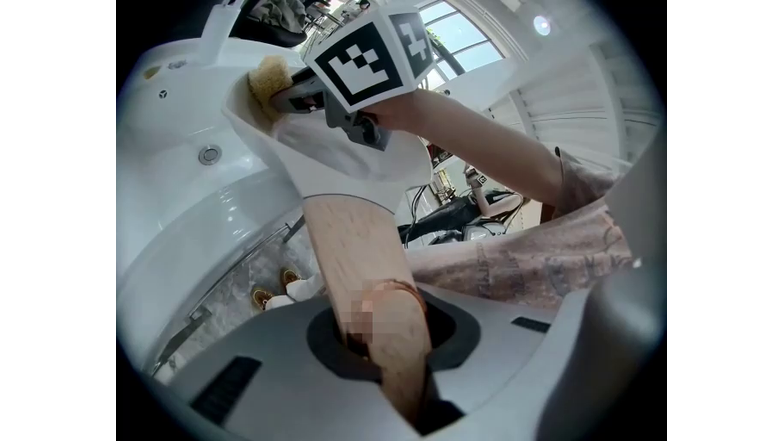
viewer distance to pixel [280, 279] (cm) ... 61
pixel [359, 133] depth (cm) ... 16
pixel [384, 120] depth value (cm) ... 14
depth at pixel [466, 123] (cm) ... 11
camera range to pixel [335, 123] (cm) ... 12
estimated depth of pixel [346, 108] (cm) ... 9
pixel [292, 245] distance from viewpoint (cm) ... 75
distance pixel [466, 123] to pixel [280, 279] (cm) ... 102
